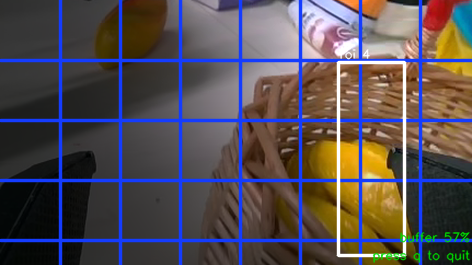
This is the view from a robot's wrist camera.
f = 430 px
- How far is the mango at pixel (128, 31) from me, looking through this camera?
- 0.42 m
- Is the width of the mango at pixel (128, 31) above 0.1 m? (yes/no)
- no
